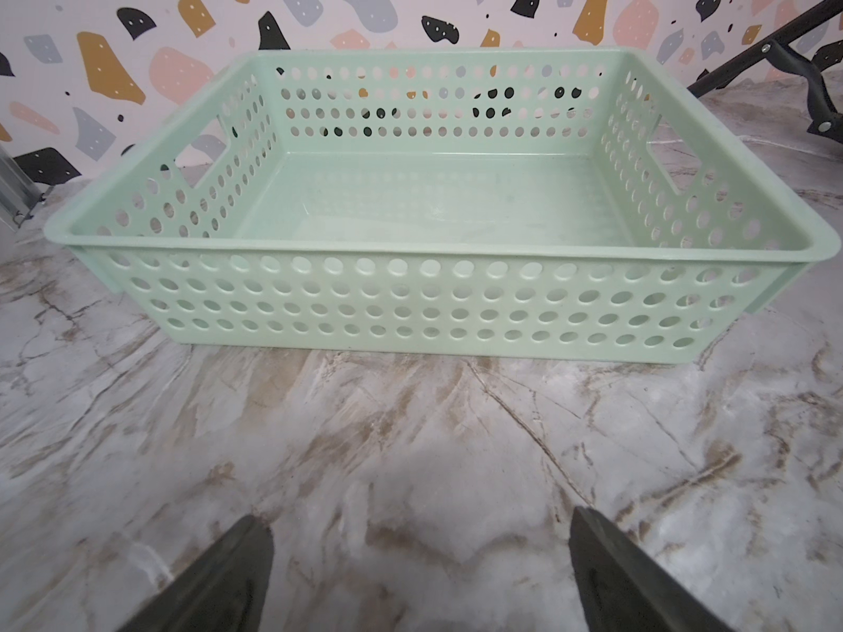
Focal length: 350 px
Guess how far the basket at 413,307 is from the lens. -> 17.4 cm.
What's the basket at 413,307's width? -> 33.1 cm.
